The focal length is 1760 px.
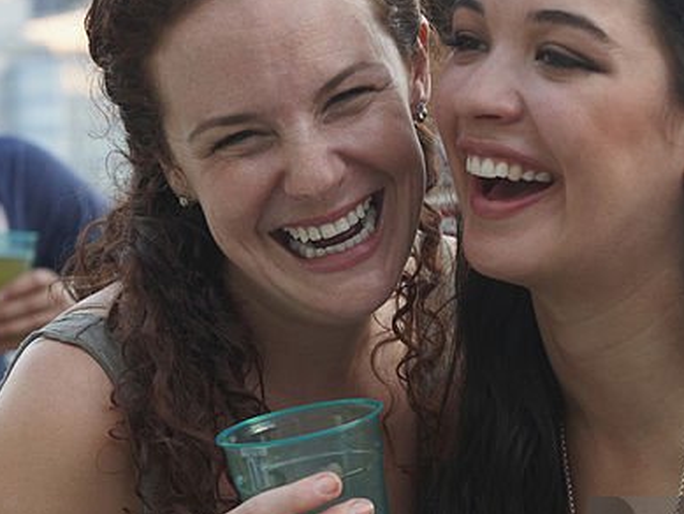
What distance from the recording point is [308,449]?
126 cm

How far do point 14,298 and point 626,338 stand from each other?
46.2 inches

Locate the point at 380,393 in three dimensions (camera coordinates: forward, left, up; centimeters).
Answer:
(169, -4, -13)

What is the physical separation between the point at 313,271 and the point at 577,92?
27cm

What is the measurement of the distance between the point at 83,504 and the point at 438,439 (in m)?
0.38

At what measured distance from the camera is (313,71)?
57.6 inches

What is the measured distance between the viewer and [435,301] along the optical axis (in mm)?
1731

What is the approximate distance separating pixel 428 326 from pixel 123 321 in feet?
1.08

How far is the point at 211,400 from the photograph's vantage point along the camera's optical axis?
4.90 feet

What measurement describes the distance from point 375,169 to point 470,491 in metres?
0.30

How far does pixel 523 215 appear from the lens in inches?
55.9

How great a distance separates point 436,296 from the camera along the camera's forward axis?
5.69 feet

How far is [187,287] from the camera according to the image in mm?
1548

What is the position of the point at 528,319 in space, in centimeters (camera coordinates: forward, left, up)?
(163, -17, -6)

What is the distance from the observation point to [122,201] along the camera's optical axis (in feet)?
5.43

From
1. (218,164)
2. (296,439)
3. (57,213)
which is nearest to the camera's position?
(296,439)

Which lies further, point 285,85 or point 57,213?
point 57,213

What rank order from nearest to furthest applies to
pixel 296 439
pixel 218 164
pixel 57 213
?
pixel 296 439
pixel 218 164
pixel 57 213

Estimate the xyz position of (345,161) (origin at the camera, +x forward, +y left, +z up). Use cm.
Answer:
(147, 0, 8)

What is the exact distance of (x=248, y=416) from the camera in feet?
5.04

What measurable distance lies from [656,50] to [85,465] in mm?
567

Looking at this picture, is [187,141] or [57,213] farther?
[57,213]

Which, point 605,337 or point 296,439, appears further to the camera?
point 605,337
